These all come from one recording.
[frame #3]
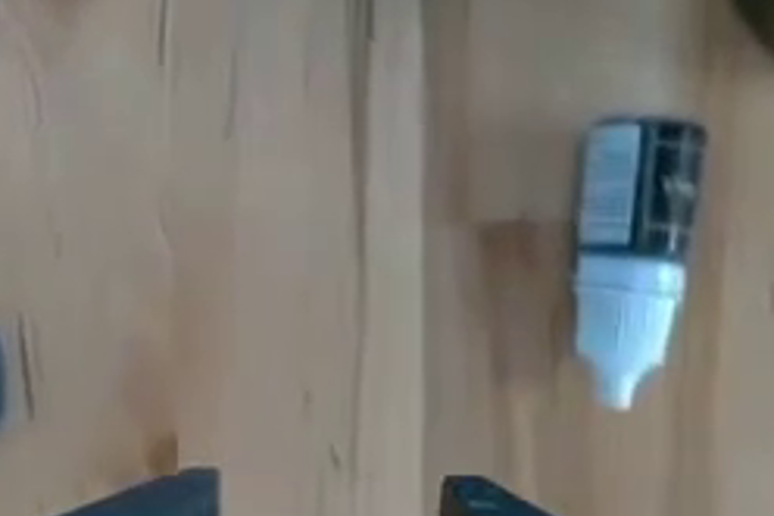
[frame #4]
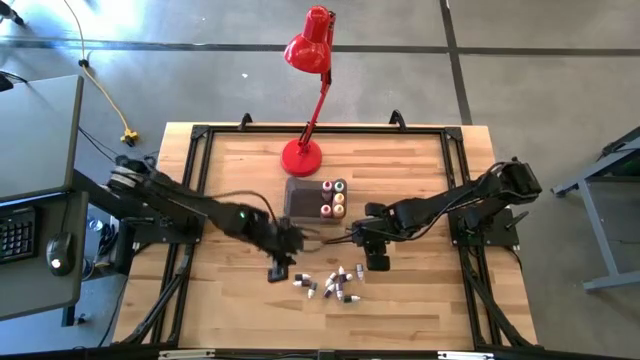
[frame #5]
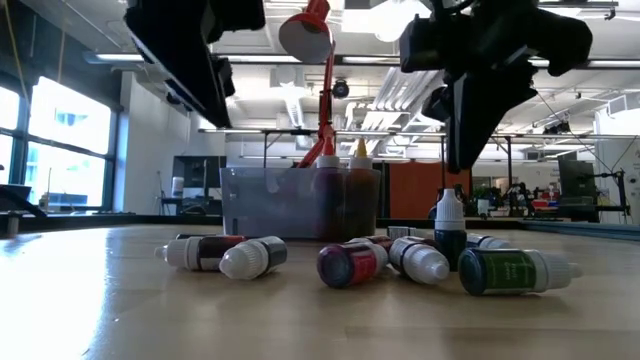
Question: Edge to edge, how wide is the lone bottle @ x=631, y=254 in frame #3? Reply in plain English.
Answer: Somewhere near 0.017 m.

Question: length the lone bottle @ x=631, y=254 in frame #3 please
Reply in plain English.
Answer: About 0.049 m.

